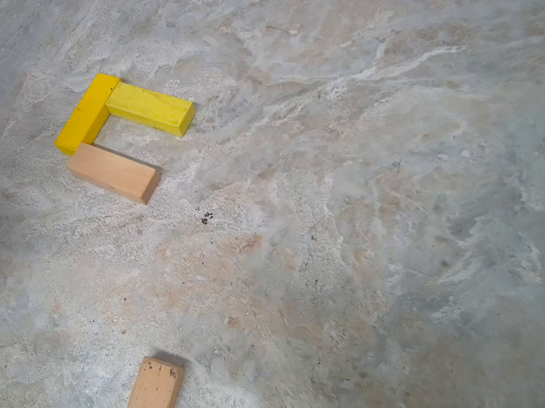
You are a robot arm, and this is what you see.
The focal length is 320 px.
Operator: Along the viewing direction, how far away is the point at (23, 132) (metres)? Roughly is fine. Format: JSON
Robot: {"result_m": 0.32}
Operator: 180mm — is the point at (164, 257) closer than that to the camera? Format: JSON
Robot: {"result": false}
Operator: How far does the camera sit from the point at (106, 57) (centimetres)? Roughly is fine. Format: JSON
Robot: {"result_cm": 36}
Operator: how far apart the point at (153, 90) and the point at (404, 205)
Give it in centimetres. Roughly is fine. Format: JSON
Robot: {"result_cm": 26}
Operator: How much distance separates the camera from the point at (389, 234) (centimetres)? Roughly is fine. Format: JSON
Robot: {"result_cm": 26}
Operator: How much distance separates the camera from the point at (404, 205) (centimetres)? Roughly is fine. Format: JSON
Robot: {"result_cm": 27}
